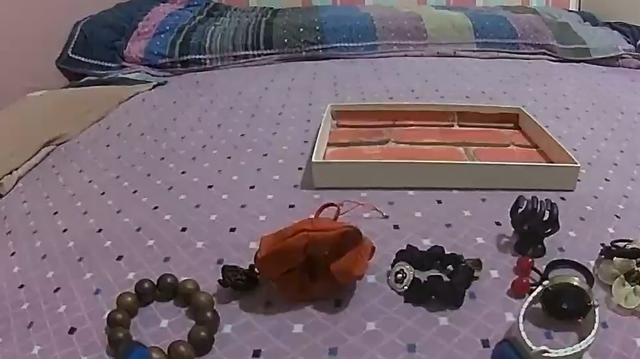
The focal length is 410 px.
### How wide should I open the fingers to get around the orange pouch at (314, 255)? (in centimeters) Roughly is fine.
8 cm

### How far from the camera would you say the black scrunchie at (431, 275) is? (in centimeters) Roughly is fine.
31 cm

### Which is further off, the striped pillow at (352, 34) or the white-strapped watch at (561, 316)?
the striped pillow

### Which would the camera see as farther away: the orange pouch at (314, 255) or the brown cushion at (11, 151)?
the brown cushion

